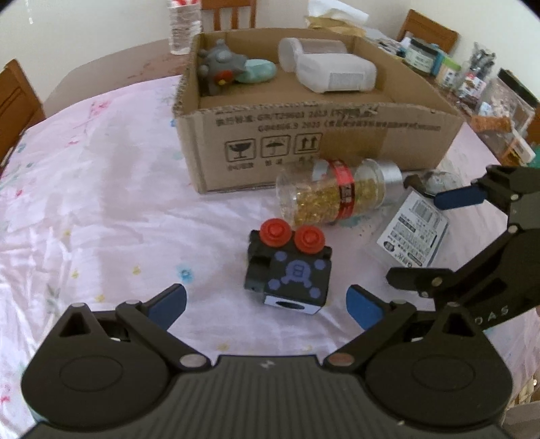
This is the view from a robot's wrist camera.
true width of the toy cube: 48 millimeters
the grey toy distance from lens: 225 millimeters
